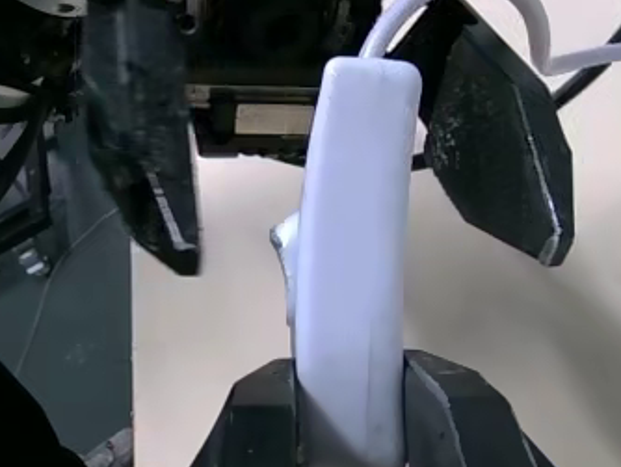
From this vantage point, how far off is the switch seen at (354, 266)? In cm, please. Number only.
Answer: 9.7
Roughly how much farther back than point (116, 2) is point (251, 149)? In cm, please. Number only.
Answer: 4.3
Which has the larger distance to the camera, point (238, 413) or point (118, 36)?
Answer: point (118, 36)
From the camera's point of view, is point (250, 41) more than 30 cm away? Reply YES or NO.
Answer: NO
